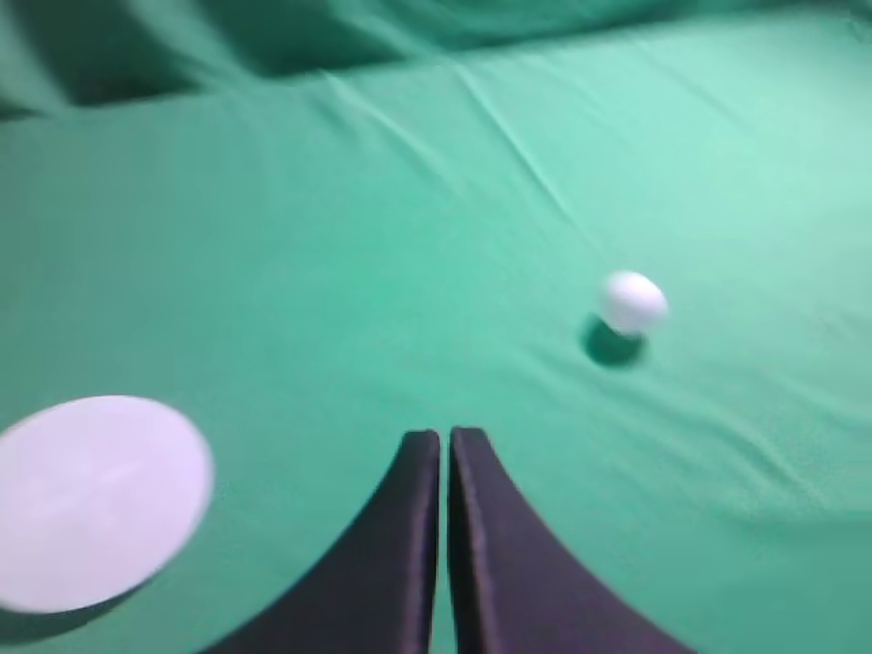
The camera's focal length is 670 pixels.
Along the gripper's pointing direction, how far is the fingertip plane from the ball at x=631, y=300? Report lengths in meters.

0.286 meters.

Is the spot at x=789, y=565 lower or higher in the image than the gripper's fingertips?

Lower.

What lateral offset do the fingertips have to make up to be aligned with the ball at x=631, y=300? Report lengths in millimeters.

Right: 116 millimeters.

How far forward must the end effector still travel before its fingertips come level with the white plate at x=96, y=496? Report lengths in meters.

0.185 meters.

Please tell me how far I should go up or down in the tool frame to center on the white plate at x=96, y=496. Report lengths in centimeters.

Down: 14.4 centimeters.

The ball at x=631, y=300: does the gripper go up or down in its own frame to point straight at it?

Down.

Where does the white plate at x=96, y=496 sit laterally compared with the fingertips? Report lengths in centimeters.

Left: 17.7 centimeters.

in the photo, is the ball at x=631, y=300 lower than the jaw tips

No.

